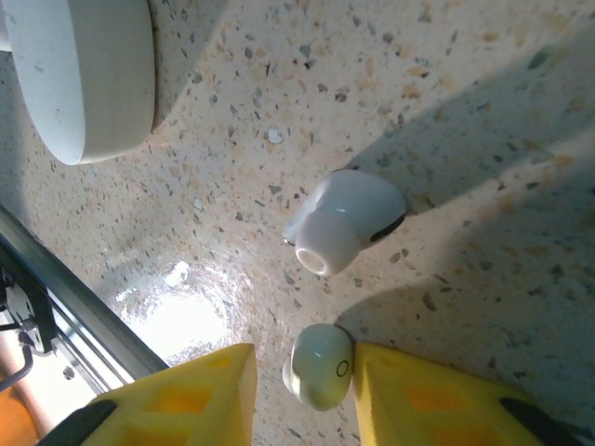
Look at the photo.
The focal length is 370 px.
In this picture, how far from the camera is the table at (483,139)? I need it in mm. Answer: Around 61 mm.
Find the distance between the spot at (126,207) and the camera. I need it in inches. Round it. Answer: The depth is 6 in.
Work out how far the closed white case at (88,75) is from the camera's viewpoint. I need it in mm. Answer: Somewhere near 90 mm.
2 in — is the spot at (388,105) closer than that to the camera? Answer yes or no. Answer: no
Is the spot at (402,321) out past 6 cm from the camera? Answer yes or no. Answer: yes
